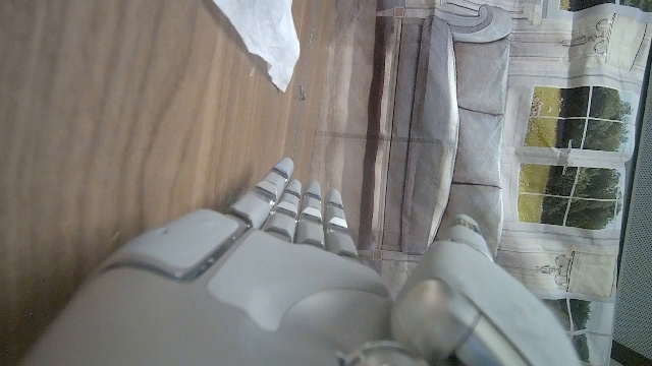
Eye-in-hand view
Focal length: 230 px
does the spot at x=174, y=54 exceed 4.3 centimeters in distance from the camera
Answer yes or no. yes
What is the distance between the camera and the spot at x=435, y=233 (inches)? 24.8
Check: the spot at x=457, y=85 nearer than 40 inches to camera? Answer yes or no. yes
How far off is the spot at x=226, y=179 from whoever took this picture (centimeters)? 15.7
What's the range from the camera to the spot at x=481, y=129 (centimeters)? 61.7
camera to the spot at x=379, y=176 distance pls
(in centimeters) 63.1
